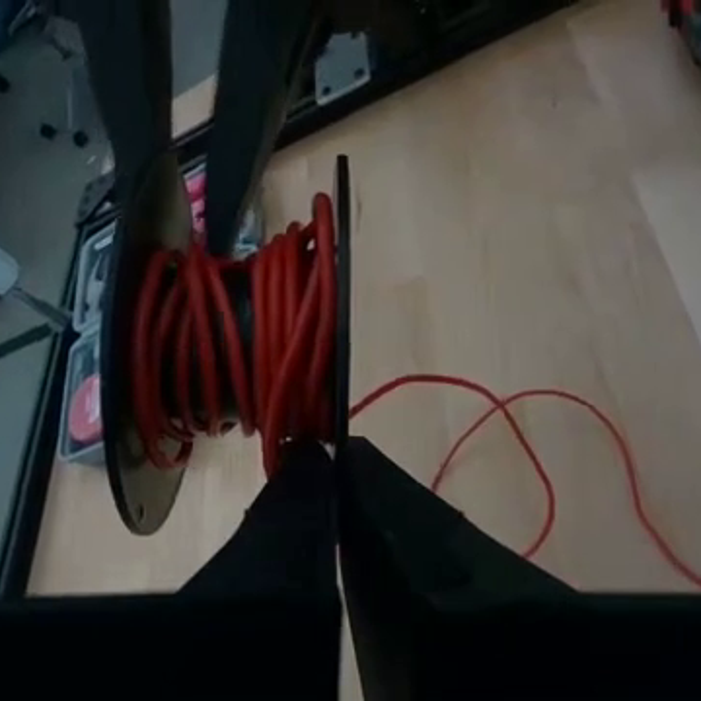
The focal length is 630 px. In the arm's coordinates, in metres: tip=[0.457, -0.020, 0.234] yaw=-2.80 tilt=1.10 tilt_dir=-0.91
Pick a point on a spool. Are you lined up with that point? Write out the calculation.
Spool: at (230, 351)
Spot straight below the gripper: (602, 684)
Offset right in the picture ~ -0.013 m
Offset up in the picture ~ 0.018 m
Picture right, in the arm's axes = (cos(yaw), sin(yaw)) = (cos(-2.80), sin(-2.80)) = (-0.942, -0.335)
Picture up, in the arm's axes = (-sin(yaw), cos(yaw)) = (0.335, -0.942)
Move = offset right * picture right + offset up * picture up = -0.013 * (-0.942, -0.335) + 0.018 * (0.335, -0.942) = (0.018, -0.013) m
Goal = tip + move = (0.457, -0.020) + (0.018, -0.013) = (0.475, -0.033) m
Distance to move = sqrt(0.018**2 + (-0.013)**2) = 0.022 m
Lined up (within 0.02 m)? 0.022 >= 0.02, so no
